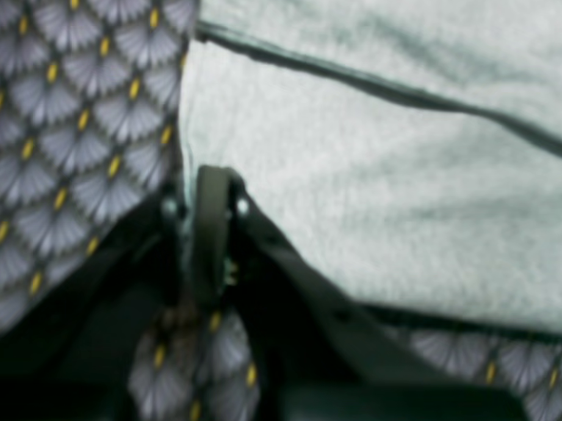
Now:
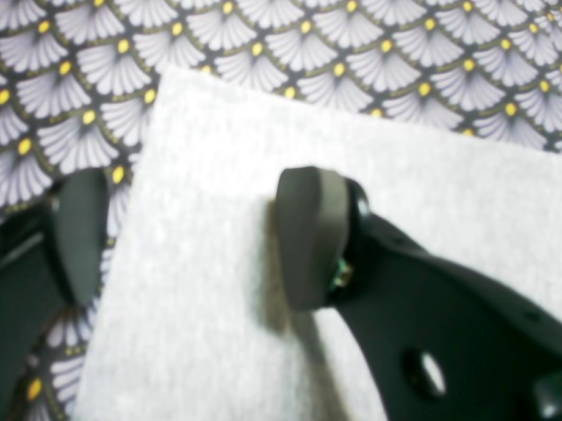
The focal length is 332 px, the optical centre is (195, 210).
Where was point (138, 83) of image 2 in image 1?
out of view
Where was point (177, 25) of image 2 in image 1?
out of view
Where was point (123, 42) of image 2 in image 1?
out of view
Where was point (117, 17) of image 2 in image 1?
out of view
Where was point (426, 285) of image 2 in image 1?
on the gripper
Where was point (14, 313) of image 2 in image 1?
on the gripper
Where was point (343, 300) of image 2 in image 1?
on the gripper
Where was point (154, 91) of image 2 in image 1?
out of view
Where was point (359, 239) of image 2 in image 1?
on the gripper
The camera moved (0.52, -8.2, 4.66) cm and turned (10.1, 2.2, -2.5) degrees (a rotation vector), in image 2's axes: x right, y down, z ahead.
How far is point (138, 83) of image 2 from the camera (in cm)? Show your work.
In image 1: out of view, so can't triangulate
Depth ≈ 14.6 cm
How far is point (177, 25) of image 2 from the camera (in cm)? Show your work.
In image 1: out of view, so can't triangulate
Depth ≈ 15.7 cm
